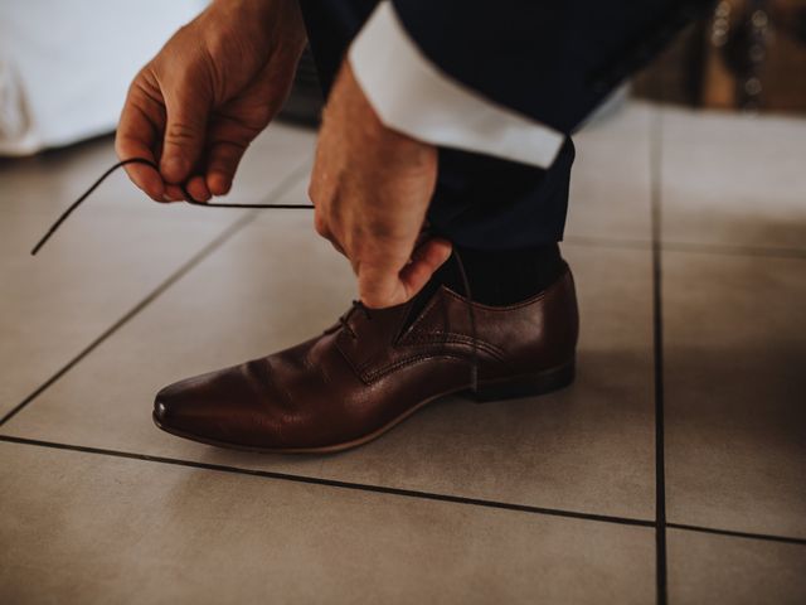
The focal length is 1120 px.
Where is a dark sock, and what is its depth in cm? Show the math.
Pixel: (499, 274)
Opposite edges: (426, 286), (564, 265)
Apparent size = √((564 - 426)² + (286 - 265)²) = 140 px
Actual size ≈ 9.5 cm
Distance from the camera = focal length · actual size / apparent size = 1120 · 9.5 / 140 = 76.0 cm
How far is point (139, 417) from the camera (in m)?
0.788
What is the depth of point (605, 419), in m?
0.777
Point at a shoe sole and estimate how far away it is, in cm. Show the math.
Pixel: (476, 396)
Opposite edges: (163, 430), (574, 373)
Apparent size = √((574 - 163)² + (430 - 373)²) = 415 px
Actual size ≈ 29.4 cm
Distance from the camera = focal length · actual size / apparent size = 1120 · 29.4 / 415 = 79.3 cm
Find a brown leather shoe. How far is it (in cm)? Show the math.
Pixel: (380, 371)
Opposite edges: (158, 424), (577, 325)
Apparent size = √((577 - 158)² + (424 - 325)²) = 431 px
Actual size ≈ 28.7 cm
Distance from the camera = focal length · actual size / apparent size = 1120 · 28.7 / 431 = 74.6 cm
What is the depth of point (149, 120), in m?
0.757
